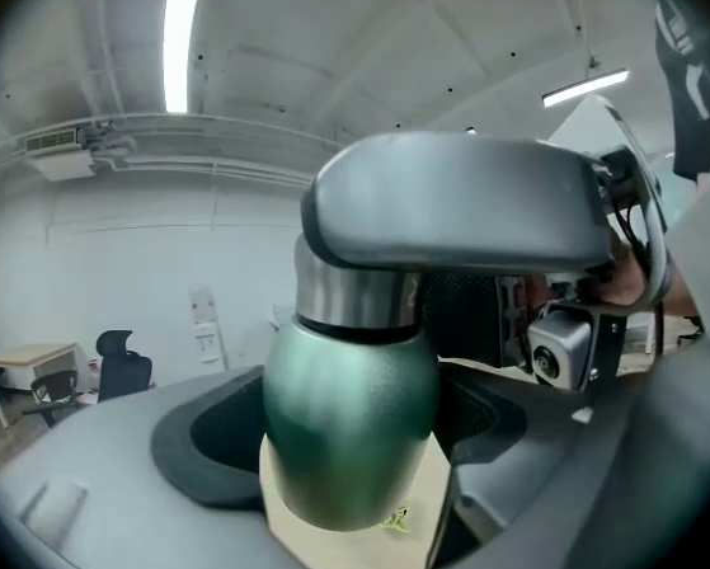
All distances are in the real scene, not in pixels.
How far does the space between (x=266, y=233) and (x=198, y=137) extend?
174.2 cm

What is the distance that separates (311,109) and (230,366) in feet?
12.340

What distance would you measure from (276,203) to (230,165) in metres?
0.906

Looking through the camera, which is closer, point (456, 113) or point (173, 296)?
point (173, 296)

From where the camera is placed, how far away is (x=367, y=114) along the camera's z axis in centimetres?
236.7

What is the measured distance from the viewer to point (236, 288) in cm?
226.2

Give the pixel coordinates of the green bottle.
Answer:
(352,413)

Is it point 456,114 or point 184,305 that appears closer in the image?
point 184,305

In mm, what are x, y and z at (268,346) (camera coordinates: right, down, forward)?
(-1194, 871, 2483)

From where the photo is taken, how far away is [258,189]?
247.5 centimetres

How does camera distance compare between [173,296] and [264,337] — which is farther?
[264,337]

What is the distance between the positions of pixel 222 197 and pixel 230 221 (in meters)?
0.377

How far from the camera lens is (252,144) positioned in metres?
2.252

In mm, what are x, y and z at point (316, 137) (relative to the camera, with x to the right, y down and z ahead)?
(-453, -1760, 1911)

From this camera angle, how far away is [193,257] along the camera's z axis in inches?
76.00

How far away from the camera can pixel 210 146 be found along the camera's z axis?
6.192ft

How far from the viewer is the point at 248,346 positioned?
2.306m

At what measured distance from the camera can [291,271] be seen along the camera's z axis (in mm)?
2757
